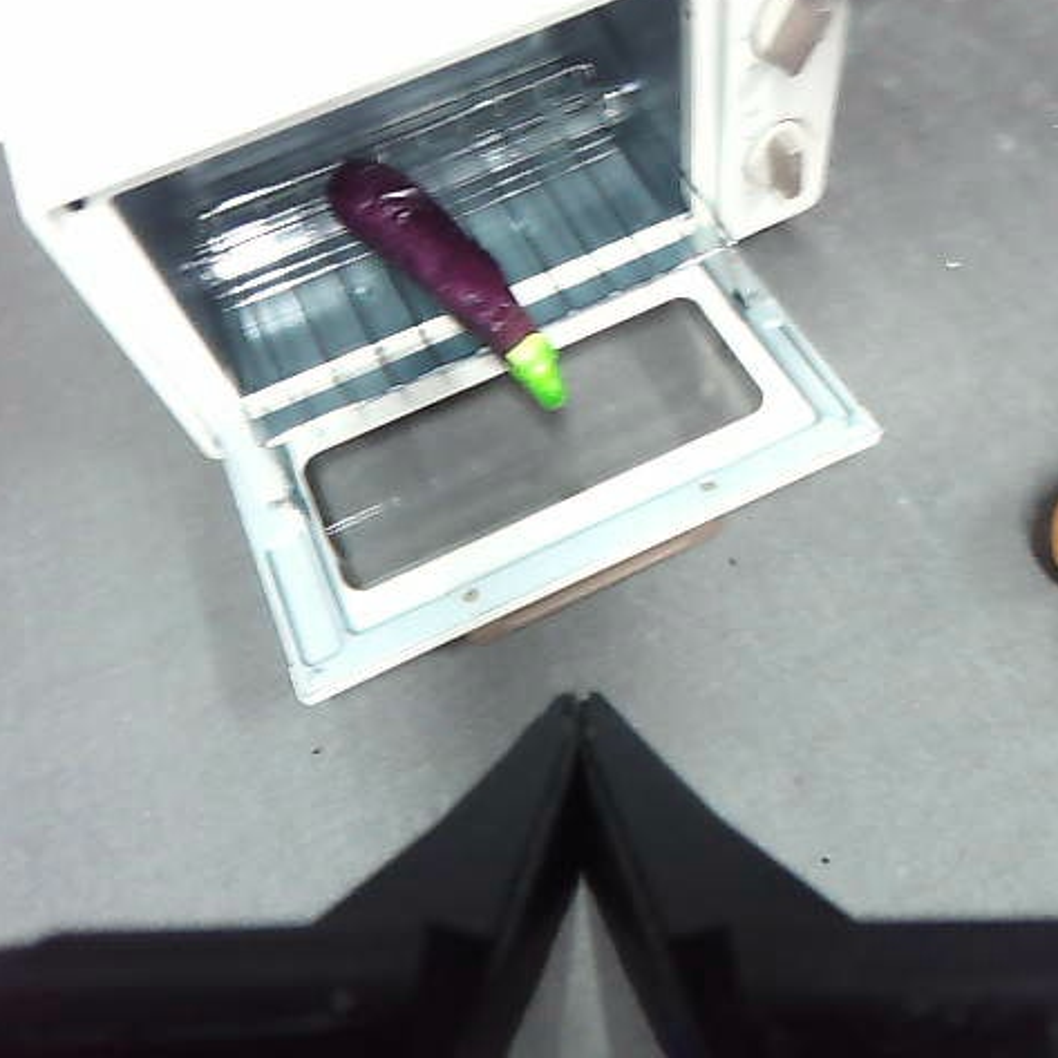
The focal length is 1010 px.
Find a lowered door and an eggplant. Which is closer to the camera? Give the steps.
Lowered door: pixel (540, 446), depth: about 55.1 cm
Eggplant: pixel (439, 267), depth: about 46.2 cm
Compare the depths: 46.2 < 55.1
Answer: eggplant
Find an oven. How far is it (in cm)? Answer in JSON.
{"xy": [783, 74], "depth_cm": 47.9}
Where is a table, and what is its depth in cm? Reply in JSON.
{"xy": [68, 656], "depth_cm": 51.9}
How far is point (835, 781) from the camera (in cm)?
44.7
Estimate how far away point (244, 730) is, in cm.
48.9
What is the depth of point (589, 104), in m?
0.613
